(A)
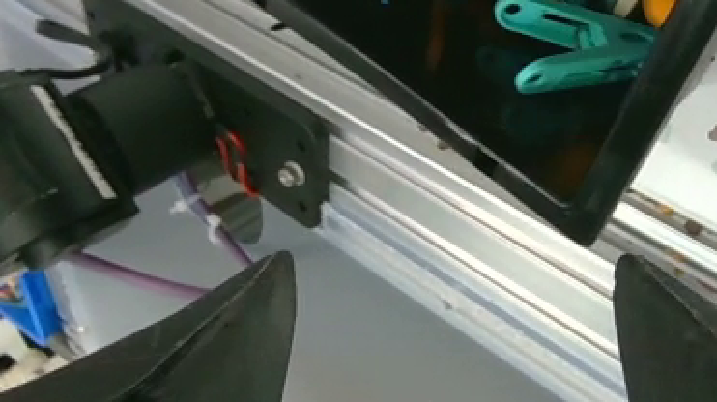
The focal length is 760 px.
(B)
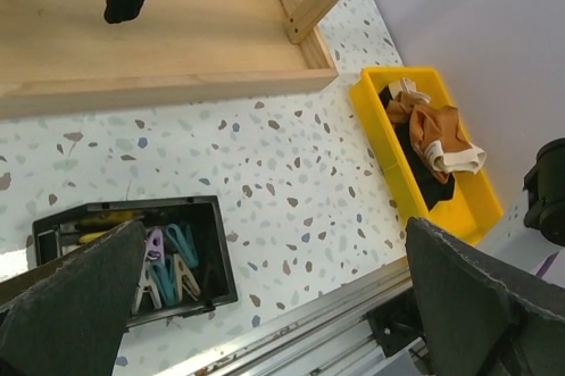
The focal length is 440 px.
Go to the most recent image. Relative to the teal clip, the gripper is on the right.
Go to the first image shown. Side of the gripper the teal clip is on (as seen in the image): right
